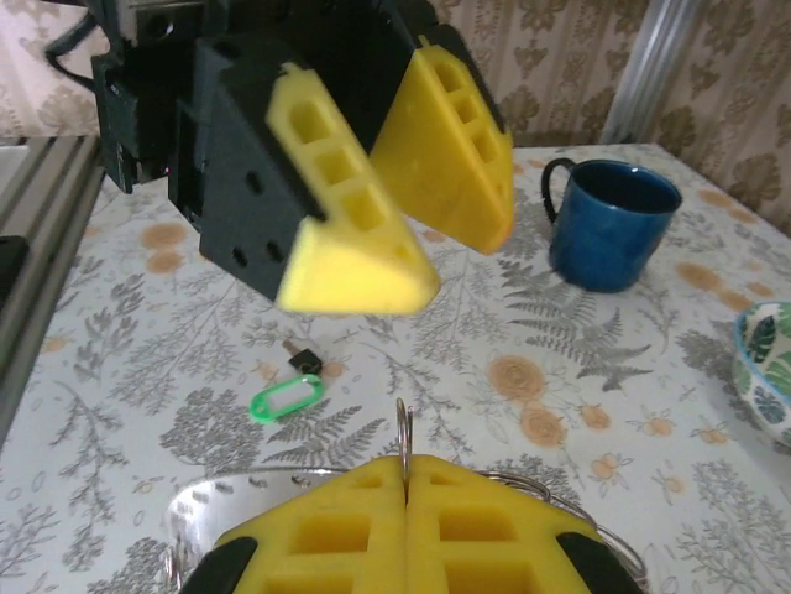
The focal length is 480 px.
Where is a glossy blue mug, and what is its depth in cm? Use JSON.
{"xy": [614, 223], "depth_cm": 37.0}
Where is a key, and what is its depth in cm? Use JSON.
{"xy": [286, 399], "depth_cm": 31.0}
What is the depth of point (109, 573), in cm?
23.2
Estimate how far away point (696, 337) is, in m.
0.39
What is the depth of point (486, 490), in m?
0.07
